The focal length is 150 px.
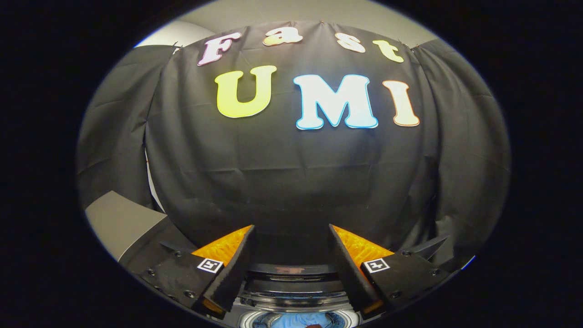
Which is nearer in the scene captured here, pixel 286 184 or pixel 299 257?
pixel 286 184

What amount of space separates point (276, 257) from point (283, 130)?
819 mm

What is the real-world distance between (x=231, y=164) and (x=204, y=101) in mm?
421

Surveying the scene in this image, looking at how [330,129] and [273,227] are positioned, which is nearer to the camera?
[330,129]

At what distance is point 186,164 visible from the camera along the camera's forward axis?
63.6cm

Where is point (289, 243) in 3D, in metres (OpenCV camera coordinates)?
(-0.035, 0.465, 0.732)

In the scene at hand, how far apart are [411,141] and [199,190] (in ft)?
3.737

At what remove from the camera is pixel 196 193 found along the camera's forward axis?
0.678 m

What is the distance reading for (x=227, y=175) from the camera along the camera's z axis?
26.47 inches

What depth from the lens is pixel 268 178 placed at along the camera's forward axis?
667 millimetres

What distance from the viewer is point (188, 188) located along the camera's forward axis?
0.663m

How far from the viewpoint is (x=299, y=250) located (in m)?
0.739

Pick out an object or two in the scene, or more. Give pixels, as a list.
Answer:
- clothes [296,320]
- grey flat panel [120,221]
- washing machine [291,284]

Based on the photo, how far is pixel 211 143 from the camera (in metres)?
0.637

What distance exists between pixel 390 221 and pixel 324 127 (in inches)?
26.88

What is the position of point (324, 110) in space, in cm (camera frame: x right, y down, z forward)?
(12.1, -29.4, 58.3)

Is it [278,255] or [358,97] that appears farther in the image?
[278,255]

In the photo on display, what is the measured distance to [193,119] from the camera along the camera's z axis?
0.593 m
